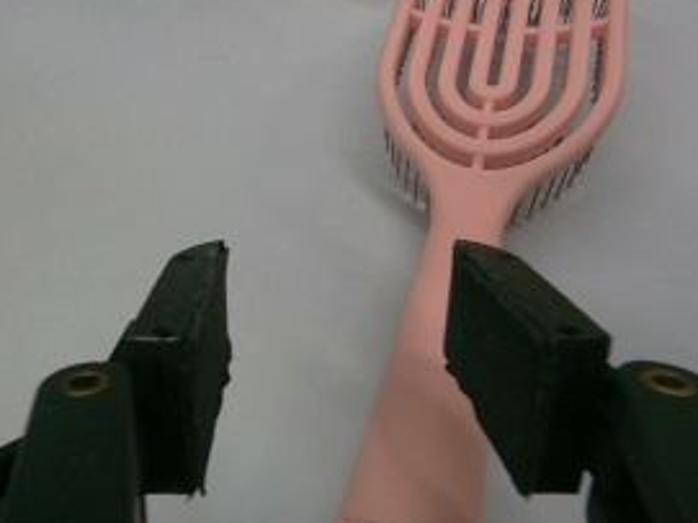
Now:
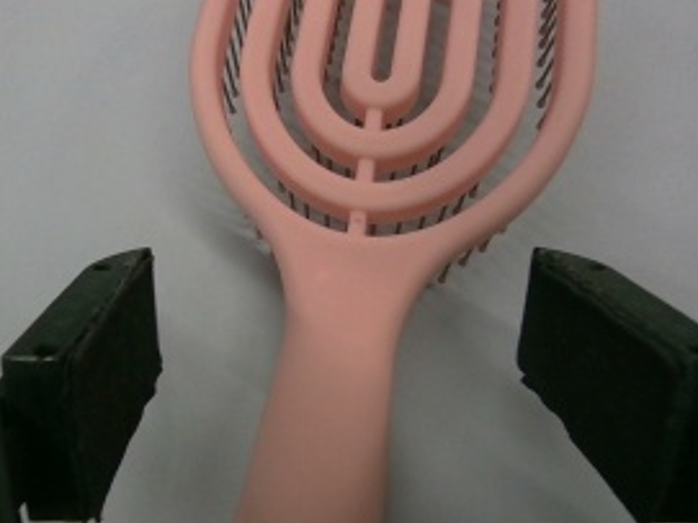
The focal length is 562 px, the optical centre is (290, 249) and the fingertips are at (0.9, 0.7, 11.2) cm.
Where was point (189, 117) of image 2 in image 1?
[373, 106]
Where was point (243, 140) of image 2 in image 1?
[409, 116]
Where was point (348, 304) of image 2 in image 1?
[472, 204]
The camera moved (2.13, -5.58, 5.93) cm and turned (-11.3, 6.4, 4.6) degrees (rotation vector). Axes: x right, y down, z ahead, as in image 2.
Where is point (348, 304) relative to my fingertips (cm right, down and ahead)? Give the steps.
In image 1: (472, 204)
Lens distortion: small
With the camera's turn undone = (472, 204) rotated by (11.3, -6.4, -4.6) degrees = (402, 80)
Shift in y = 80 - 304 = -224 px
Pixels from centre = 80 - 249 = -169 px
Depth = (focal length * move down - pixels from centre * move ahead) / shift = (562 * (-5.58) - (-169) * 5.93) / (-224) = (-3135.96 - (-1002.17)) / (-224) = -2133.79 / (-224) = 9.5 cm
Right of the camera = (x - centre x) * depth / focal length = (348 - 290) * 9.5 / 562 = 1.0 cm
Down from the camera = (y - centre y) * depth / focal length = (304 - 249) * 9.5 / 562 = 0.9 cm
From the fingertips = (right, down, depth) - fingertips = (1.0, 0.9, 9.5) - (0.9, 0.7, 11.2) = (0.1, 0.2, -1.7) cm
Between the fingers? yes
